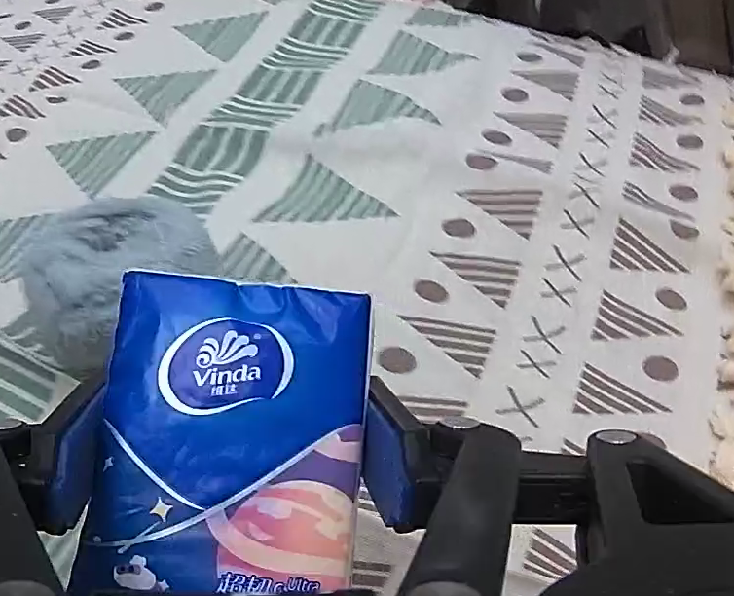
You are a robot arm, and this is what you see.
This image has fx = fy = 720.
Depth reading at the point at column 628, row 176? Measure in cm. Digits only.

41.5

Give the pixel coordinates of the blue Vinda tissue pack.

column 228, row 422

